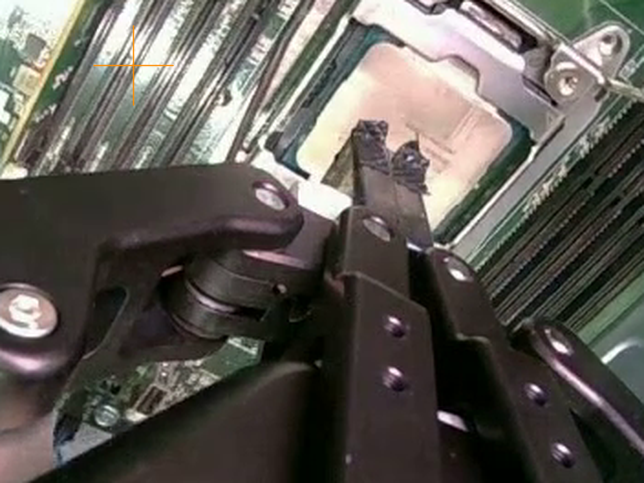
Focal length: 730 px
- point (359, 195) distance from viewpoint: 14.1cm.
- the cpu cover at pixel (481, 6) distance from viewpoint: 16.7cm.
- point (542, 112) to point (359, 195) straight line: 6.2cm.
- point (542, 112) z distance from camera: 17.6cm.
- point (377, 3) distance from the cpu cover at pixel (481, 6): 2.5cm.
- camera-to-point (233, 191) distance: 11.0cm.
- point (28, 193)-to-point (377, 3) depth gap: 7.7cm.
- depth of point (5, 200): 8.4cm.
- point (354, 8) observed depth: 16.5cm.
